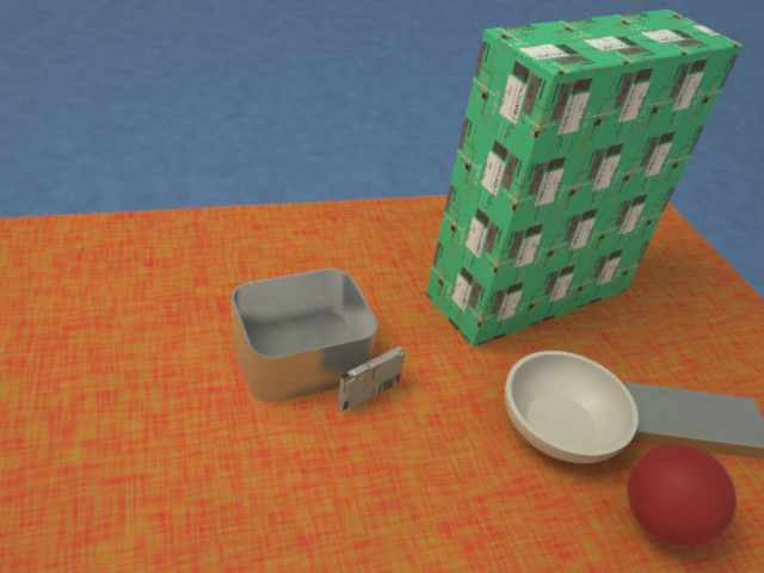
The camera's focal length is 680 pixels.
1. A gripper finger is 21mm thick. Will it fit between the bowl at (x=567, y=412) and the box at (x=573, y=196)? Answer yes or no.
Yes
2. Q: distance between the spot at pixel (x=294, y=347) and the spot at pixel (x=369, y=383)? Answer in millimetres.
About 79mm
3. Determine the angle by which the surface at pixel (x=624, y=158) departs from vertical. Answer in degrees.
About 0 degrees
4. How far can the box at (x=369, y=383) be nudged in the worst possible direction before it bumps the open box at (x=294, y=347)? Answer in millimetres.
About 11mm
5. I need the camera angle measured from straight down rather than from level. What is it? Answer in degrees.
About 49 degrees
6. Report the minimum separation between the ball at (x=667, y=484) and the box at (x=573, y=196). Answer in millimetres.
About 158mm
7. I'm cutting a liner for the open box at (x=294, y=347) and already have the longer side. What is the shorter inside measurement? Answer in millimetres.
About 80mm
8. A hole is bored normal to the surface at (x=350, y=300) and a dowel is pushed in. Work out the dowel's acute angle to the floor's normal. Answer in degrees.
About 90 degrees
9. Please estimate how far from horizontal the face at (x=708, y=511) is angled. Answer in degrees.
About 50 degrees
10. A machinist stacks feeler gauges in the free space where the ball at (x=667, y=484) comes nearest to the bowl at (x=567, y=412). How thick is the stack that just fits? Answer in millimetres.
About 14mm
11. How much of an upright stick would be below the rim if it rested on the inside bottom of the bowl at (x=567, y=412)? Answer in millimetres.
About 27mm
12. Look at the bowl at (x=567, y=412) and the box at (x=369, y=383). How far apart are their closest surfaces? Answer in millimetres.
About 79mm
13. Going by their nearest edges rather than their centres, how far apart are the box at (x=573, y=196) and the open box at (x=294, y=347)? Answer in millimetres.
About 83mm
